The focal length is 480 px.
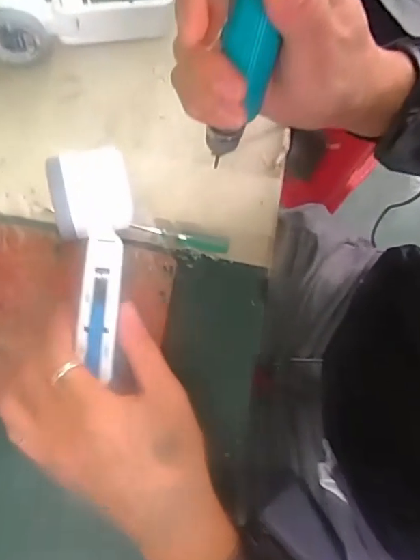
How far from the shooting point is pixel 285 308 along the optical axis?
1.784ft

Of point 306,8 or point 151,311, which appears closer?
point 306,8

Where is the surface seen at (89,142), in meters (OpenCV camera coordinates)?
(-0.107, -0.119, 0.399)

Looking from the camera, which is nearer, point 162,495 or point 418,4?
point 162,495

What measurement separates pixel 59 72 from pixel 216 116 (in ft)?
0.77

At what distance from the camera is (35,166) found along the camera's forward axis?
1.276ft

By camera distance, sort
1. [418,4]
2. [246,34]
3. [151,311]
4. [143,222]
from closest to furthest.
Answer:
[246,34] → [151,311] → [143,222] → [418,4]

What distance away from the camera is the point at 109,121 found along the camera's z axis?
15.99 inches

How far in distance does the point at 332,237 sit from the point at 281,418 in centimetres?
21.2

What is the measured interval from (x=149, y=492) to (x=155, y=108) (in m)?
0.31

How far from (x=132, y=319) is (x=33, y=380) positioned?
2.82 inches

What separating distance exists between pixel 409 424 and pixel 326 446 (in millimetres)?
80

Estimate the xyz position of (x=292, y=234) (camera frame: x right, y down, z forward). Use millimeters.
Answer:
(89, -53, 565)

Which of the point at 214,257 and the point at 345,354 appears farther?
the point at 345,354

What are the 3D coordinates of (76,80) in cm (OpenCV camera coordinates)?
(-12.3, -18.0, 41.3)

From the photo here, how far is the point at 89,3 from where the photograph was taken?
1.261 feet

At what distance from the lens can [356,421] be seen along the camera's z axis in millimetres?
477

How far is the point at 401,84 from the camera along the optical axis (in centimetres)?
29.3

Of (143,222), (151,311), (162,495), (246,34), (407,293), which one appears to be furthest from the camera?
(407,293)

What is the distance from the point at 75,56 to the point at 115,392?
31.1cm

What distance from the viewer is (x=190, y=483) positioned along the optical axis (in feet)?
0.89

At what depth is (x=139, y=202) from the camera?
1.287ft

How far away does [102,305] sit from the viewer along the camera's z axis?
296mm
